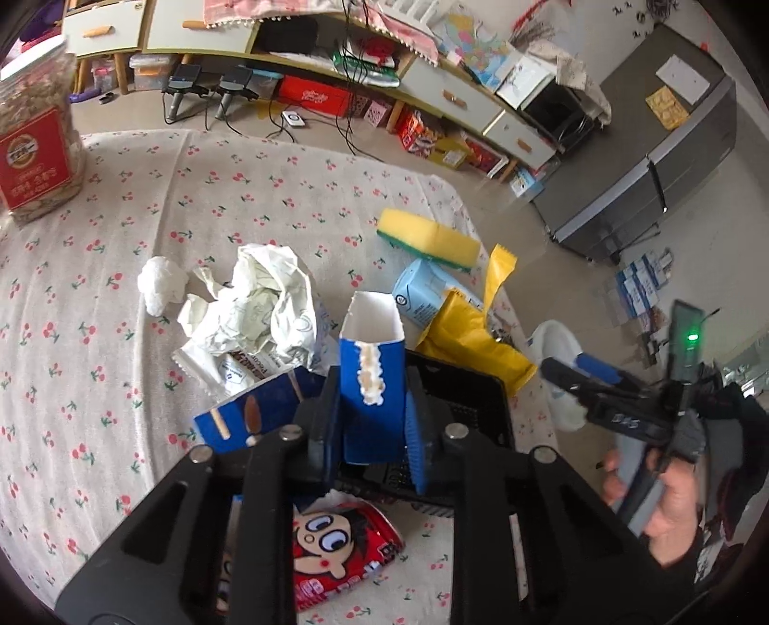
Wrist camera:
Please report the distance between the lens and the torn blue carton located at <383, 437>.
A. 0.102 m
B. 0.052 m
A. 0.102 m
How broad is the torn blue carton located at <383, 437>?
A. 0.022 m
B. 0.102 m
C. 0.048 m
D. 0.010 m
A. 0.022 m
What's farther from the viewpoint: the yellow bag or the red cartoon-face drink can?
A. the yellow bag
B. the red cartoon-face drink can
A. the yellow bag
